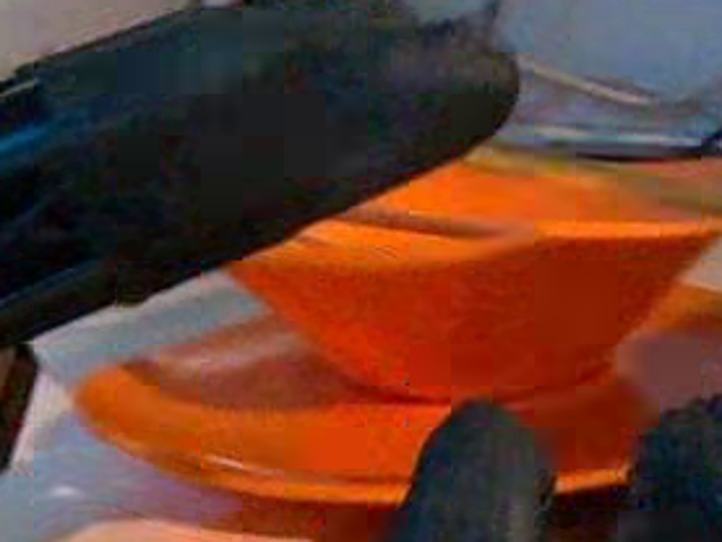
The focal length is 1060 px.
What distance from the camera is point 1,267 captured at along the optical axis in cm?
13.6

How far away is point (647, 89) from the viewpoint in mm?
646

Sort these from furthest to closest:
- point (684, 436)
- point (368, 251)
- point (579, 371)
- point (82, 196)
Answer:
point (579, 371), point (368, 251), point (82, 196), point (684, 436)

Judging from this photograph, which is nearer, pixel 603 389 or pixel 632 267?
pixel 632 267

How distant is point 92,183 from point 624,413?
0.201 metres

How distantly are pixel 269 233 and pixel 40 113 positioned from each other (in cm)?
3.0

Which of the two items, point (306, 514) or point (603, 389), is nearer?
point (306, 514)

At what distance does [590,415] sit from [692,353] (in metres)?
0.055

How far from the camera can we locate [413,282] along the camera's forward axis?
259 millimetres

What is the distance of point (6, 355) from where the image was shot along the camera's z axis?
157 mm

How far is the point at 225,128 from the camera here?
0.132 metres

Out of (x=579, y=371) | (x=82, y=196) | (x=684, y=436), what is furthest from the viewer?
(x=579, y=371)

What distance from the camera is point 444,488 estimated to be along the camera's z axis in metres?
0.081

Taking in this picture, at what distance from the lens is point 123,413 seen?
0.319 metres

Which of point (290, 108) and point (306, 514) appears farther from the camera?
point (306, 514)

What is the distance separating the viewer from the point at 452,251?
25.1 cm

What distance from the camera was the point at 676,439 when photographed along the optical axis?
0.089 m

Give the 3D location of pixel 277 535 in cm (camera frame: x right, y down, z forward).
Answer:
(-2.1, 6.7, 26.6)

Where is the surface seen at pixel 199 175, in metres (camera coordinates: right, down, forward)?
(-0.019, -0.011, 0.133)

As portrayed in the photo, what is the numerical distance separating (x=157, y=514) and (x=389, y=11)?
0.605 ft

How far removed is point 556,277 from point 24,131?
15.8 centimetres

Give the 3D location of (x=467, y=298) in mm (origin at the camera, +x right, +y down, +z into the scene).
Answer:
(27, 7, 264)

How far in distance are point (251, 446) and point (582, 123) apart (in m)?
0.460
